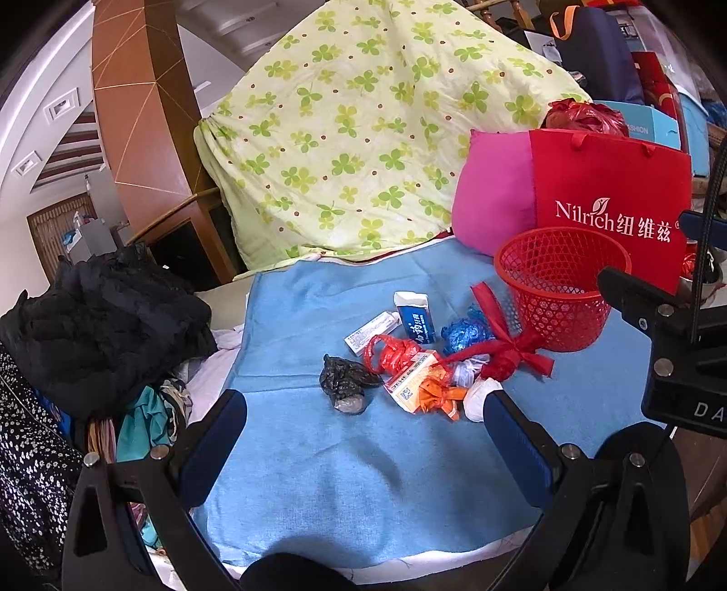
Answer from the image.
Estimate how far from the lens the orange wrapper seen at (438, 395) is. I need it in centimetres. 34.3
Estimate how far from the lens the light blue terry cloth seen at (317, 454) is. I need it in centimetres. 36.2
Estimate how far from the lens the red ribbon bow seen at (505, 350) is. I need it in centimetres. 36.2
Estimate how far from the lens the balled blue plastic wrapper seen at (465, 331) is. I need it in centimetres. 39.9
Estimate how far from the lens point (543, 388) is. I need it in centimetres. 32.9
